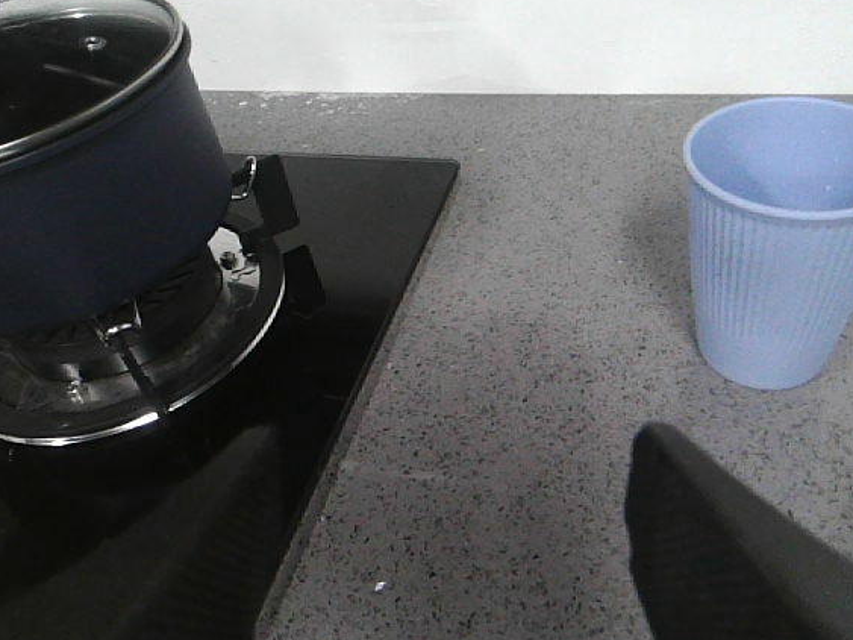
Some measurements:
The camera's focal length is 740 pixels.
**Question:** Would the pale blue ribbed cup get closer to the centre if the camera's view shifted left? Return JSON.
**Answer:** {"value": "no"}

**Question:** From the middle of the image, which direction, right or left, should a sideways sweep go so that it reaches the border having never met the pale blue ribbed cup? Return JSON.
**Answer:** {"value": "left"}

